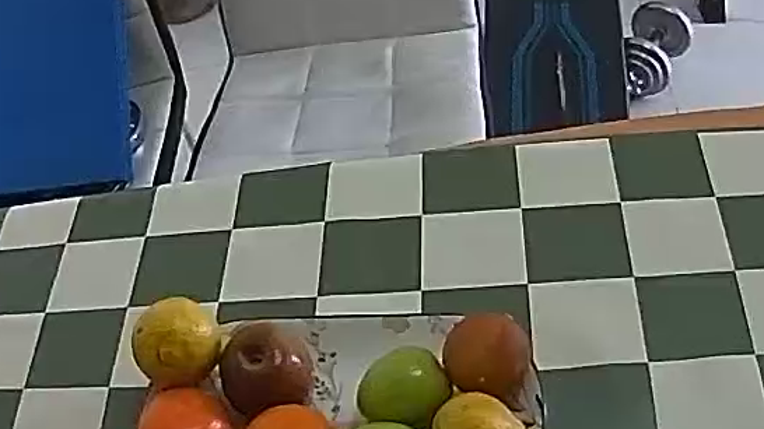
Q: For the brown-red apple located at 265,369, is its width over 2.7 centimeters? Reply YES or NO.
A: YES
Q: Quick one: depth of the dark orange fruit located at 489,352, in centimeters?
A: The dark orange fruit located at 489,352 sits about 52.5 centimeters away.
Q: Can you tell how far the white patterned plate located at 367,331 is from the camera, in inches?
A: Approximately 23.6 inches.
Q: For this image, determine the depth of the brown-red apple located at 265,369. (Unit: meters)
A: I'd estimate 0.545 meters.
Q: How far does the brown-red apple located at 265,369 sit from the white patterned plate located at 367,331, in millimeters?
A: The distance is about 86 millimeters.
